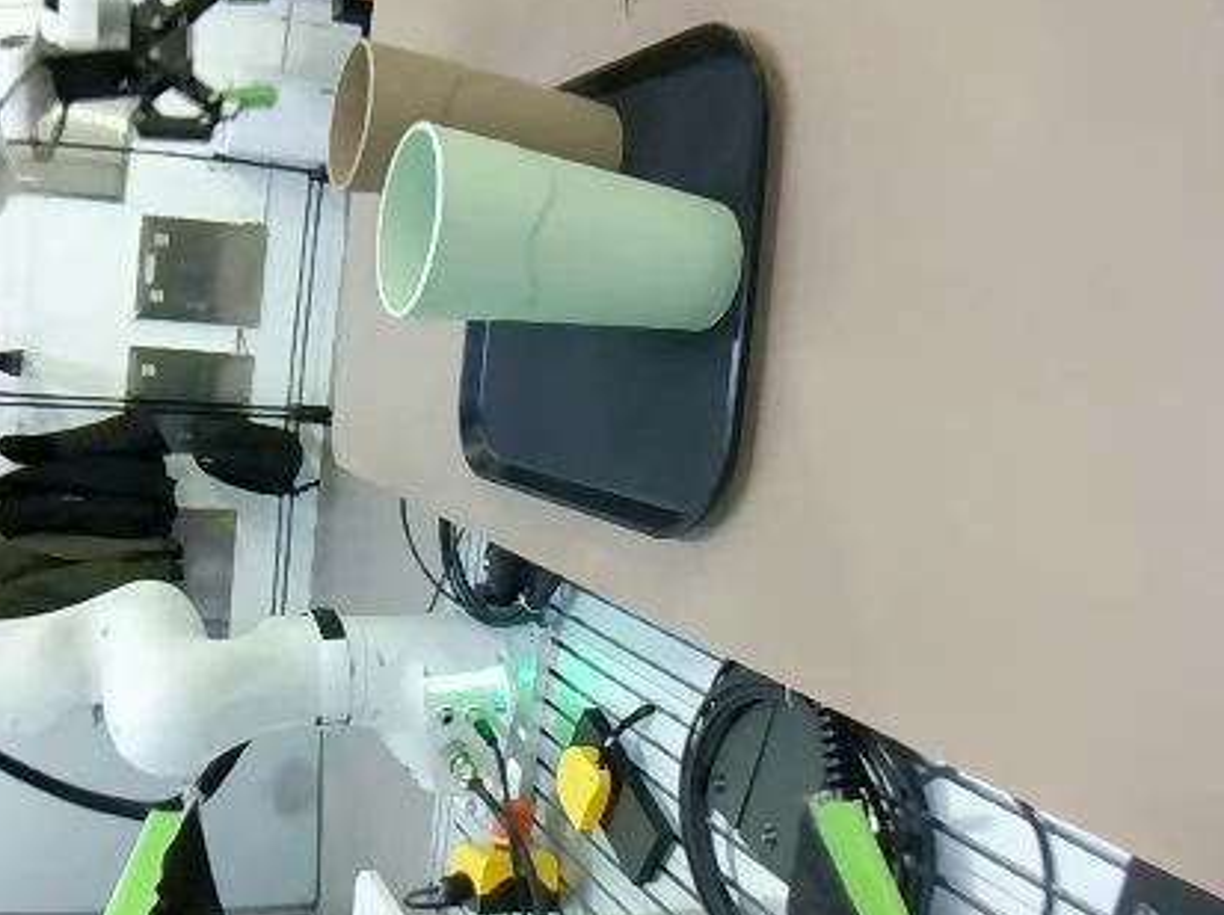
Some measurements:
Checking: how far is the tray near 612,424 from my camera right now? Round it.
About 0.61 m

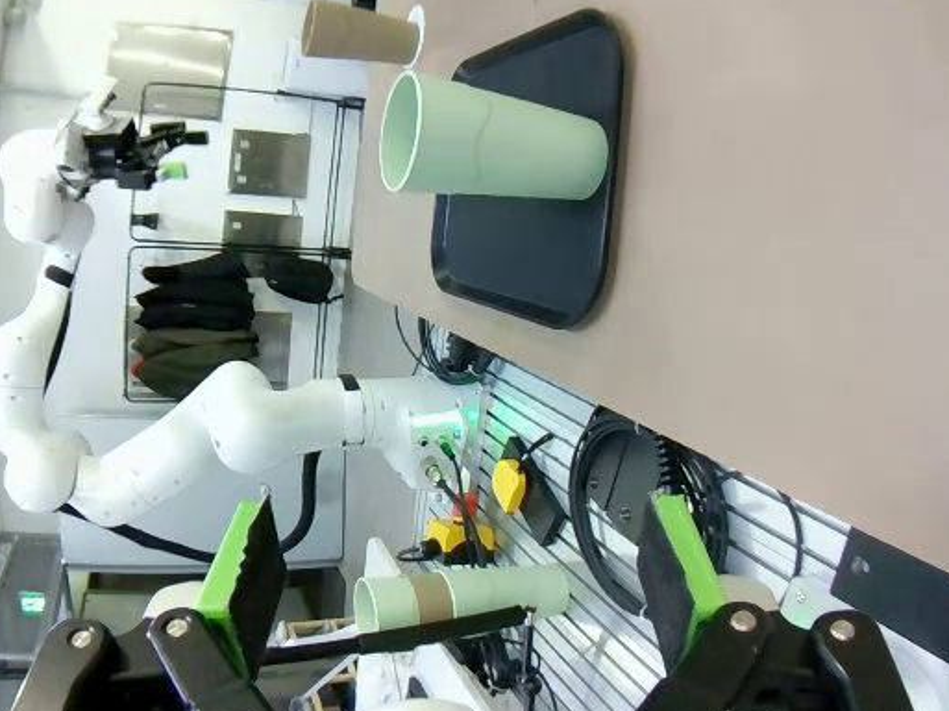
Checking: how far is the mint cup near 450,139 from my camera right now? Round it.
About 0.43 m

